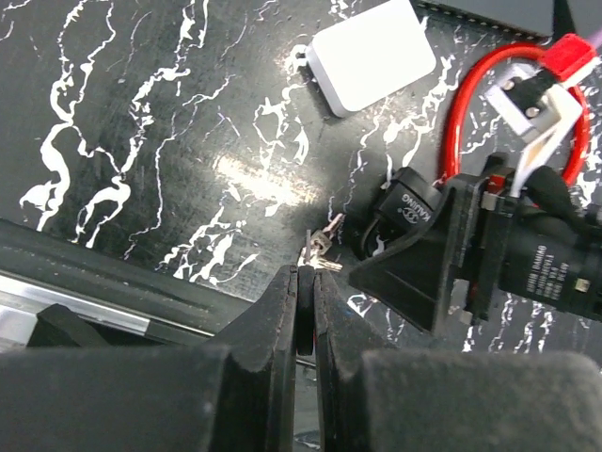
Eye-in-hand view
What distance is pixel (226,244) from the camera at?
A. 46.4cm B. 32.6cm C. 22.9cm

B.

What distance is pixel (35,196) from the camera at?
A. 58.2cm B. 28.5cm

B.

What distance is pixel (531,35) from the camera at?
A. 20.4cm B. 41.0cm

B.

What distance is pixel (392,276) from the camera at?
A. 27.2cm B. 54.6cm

A.

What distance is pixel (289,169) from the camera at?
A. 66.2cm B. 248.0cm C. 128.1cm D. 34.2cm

D.

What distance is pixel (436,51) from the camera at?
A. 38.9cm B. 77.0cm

A.

